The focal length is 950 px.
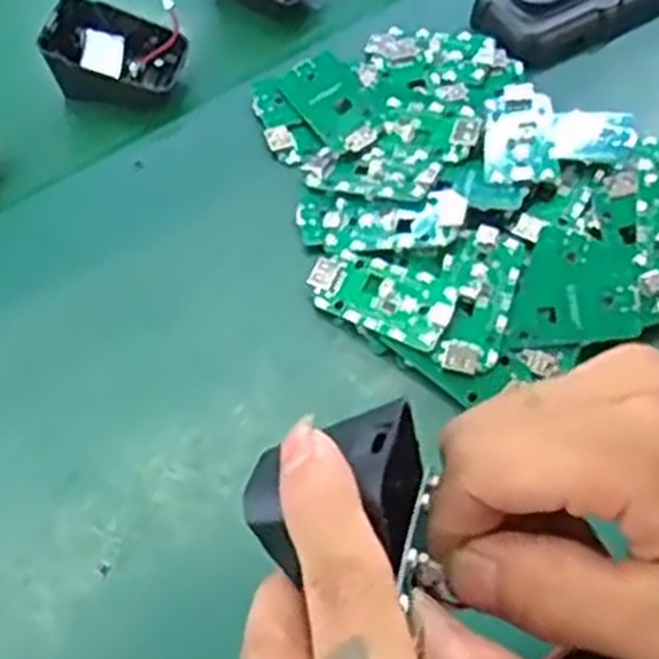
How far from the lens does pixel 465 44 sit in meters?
0.477

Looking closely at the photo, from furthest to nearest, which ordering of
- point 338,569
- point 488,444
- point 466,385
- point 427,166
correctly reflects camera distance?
point 427,166, point 466,385, point 488,444, point 338,569

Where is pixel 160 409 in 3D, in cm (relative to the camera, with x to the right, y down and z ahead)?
(-7.1, 3.3, 39.8)

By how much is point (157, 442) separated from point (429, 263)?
137 millimetres

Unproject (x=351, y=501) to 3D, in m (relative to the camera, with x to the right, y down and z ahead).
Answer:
(0.005, 0.038, 0.213)

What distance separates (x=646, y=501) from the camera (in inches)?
8.27

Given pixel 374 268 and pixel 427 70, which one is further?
pixel 427 70

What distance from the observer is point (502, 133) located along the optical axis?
0.438 metres

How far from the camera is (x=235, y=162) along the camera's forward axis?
45.7cm

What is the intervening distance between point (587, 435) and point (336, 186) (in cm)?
24.6

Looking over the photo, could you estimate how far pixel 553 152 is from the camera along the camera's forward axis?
0.427 meters

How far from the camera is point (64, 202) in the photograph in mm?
452

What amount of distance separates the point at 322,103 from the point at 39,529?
23.5cm

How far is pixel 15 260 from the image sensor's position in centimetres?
43.8

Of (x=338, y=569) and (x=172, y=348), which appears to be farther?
(x=172, y=348)

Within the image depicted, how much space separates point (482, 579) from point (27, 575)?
20.6 cm

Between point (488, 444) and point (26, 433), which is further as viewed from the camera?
point (26, 433)

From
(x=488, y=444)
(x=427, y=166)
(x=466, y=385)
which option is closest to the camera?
(x=488, y=444)

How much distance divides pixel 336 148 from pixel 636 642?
0.288 metres

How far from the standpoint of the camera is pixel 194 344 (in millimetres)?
413

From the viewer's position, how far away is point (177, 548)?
36.8 cm

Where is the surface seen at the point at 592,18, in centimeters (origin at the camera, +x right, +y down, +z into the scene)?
(13.4, -15.8, 47.9)

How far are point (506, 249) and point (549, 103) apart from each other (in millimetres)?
86
